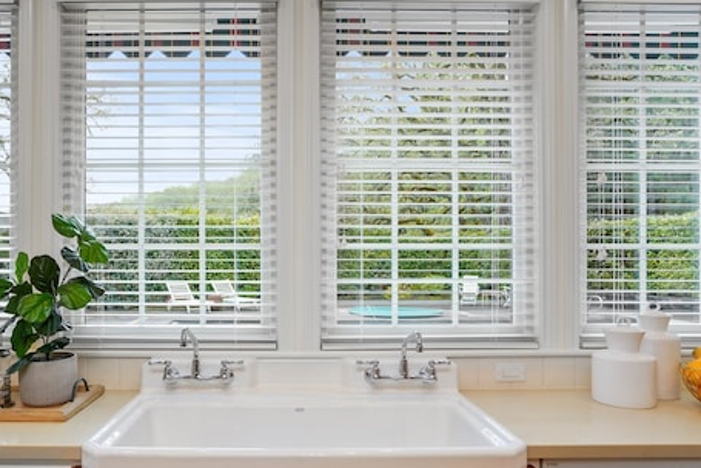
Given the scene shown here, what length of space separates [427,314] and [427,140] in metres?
0.67

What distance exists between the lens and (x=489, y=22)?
83.2 inches

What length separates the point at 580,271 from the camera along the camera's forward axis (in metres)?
2.13

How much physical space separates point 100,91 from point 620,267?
2.13 meters

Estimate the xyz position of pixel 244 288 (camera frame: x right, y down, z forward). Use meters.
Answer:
(-0.42, 0.21, 2.04)

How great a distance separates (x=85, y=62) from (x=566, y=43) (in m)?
1.85

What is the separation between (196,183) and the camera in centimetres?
203

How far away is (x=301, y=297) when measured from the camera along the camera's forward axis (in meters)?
2.01

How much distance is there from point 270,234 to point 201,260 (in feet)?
0.95

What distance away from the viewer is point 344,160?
2.06m

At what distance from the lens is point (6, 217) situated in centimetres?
196

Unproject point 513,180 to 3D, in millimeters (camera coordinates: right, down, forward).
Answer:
(628, -206, 2133)

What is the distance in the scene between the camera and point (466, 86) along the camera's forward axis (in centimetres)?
211

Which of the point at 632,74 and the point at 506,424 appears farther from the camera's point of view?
the point at 632,74

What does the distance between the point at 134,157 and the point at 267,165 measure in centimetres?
51

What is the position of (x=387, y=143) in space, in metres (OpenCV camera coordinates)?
(0.14, -0.35, 2.07)

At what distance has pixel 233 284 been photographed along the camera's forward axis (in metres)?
2.03

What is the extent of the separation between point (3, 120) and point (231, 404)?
55.4 inches

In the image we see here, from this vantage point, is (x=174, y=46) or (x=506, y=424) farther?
(x=174, y=46)

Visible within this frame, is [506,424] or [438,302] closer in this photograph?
[506,424]

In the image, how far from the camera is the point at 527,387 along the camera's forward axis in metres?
2.09
